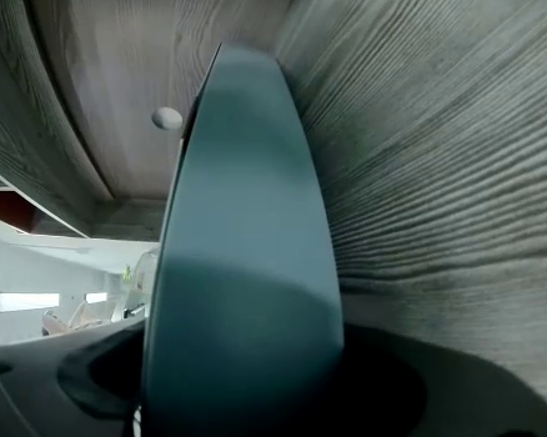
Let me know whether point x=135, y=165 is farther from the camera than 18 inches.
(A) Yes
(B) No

B

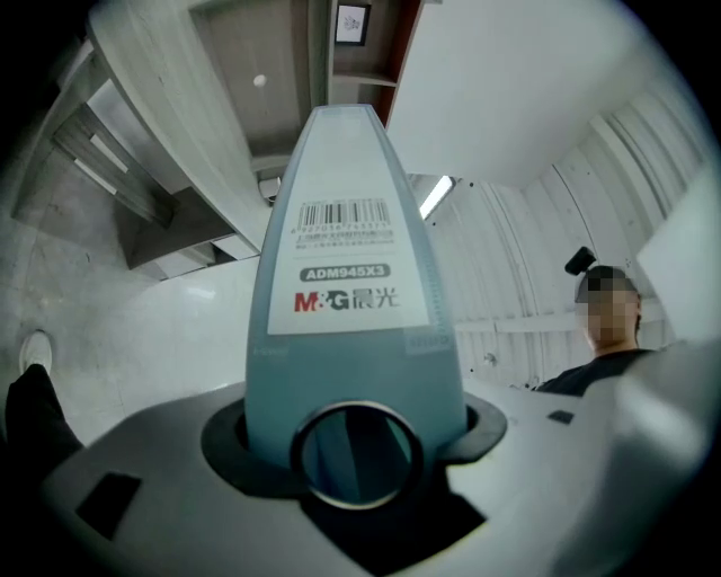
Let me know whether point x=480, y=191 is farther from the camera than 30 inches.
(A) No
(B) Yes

B

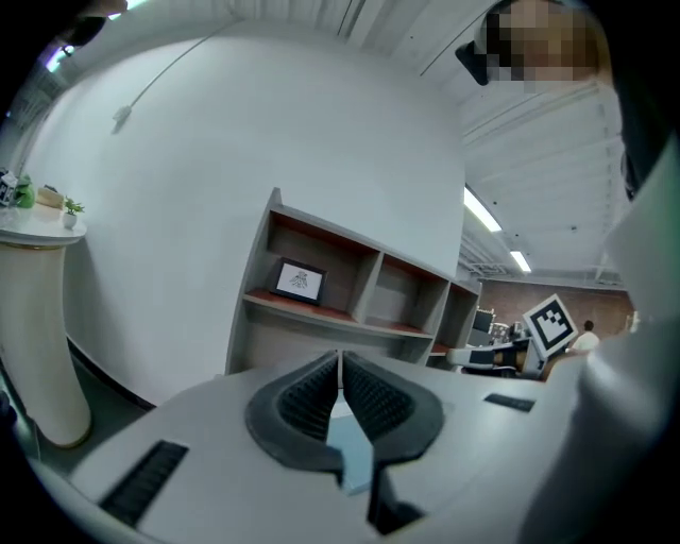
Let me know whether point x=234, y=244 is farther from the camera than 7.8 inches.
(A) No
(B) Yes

B

